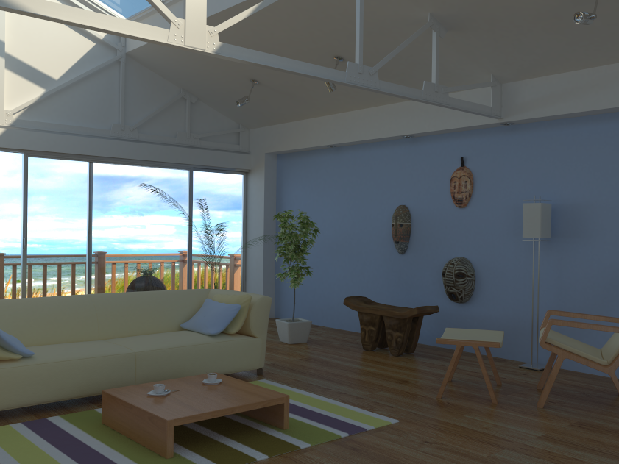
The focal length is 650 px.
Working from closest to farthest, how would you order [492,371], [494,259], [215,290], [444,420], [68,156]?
[444,420]
[492,371]
[215,290]
[494,259]
[68,156]

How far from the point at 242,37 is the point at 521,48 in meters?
2.74

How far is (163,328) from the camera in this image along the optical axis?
17.6 feet

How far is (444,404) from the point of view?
14.6 ft

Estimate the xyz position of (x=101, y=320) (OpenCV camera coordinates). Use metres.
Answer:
(-1.59, 0.68, 5.04)

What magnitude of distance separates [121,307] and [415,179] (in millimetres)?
3370

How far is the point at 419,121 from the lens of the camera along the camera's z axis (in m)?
6.67

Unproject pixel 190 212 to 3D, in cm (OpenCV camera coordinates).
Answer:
(-152, -25, 836)

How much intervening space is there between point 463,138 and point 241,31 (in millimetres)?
2439

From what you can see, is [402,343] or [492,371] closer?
[492,371]

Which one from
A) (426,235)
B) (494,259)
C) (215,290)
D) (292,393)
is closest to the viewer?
(292,393)

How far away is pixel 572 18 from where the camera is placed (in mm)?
4352

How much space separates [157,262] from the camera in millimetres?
8082

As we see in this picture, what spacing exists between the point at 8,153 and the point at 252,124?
6.69 m

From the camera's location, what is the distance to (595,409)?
438 centimetres

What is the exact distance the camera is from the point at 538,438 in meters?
3.74

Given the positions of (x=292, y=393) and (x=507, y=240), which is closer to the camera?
(x=292, y=393)

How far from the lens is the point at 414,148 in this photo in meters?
6.98

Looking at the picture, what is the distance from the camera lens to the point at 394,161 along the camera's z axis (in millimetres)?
7198

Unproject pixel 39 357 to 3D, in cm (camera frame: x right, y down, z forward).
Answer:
(-172, 80, 420)

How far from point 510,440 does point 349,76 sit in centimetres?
265

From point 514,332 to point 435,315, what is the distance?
935mm

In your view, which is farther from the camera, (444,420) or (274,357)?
(274,357)
